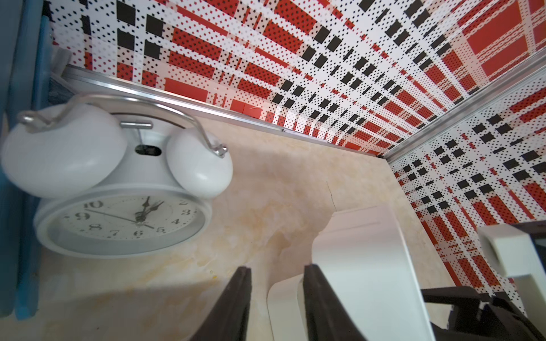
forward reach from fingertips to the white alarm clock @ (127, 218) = 0.05 meters
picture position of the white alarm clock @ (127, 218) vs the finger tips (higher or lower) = higher
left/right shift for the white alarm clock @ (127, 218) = left by 0.11 meters
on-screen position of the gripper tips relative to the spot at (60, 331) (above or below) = above
